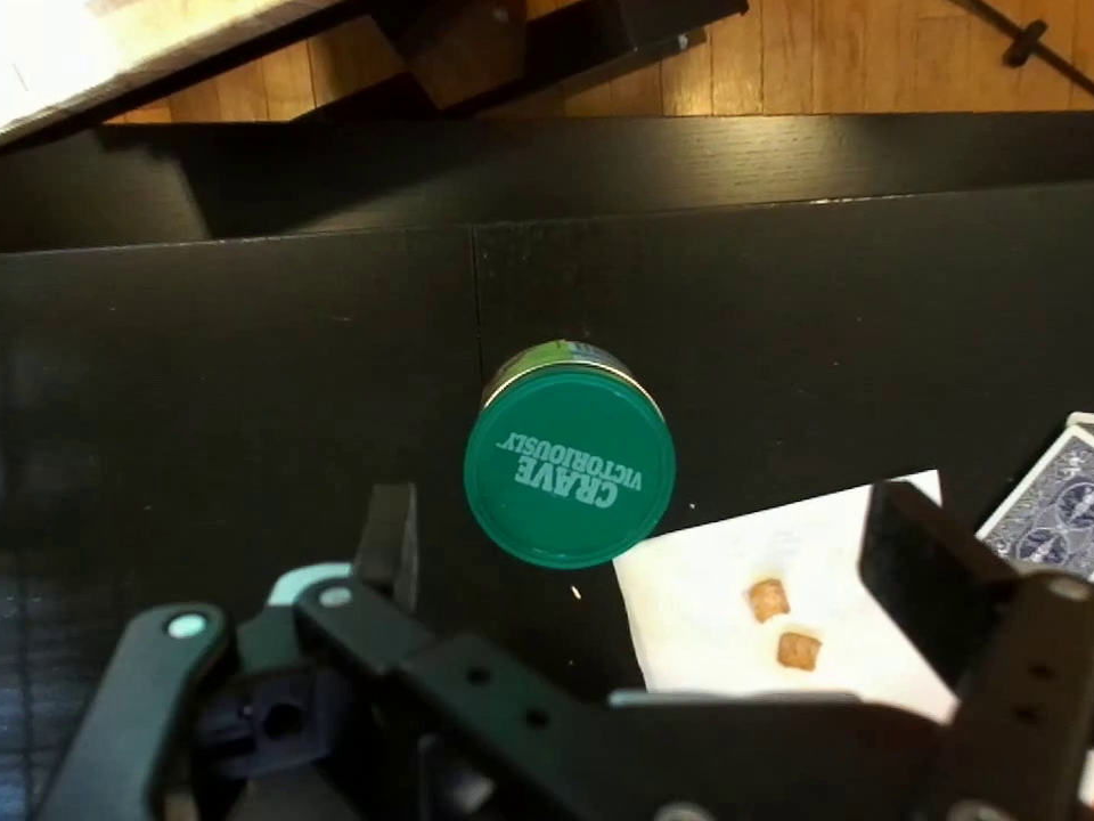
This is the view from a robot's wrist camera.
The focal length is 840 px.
From this photo, how wide is the green lid (centimetres)? Reply in plain English.
Something like 8.7 cm.

From where this photo was taken, how far away is the green lid (centimetres)? Reply in plain English.
About 34.7 cm.

